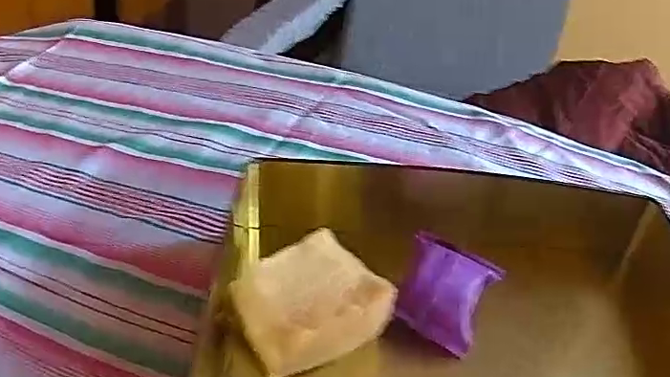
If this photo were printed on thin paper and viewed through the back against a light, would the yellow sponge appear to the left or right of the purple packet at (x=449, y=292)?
right
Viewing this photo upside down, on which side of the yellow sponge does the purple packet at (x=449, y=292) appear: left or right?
left
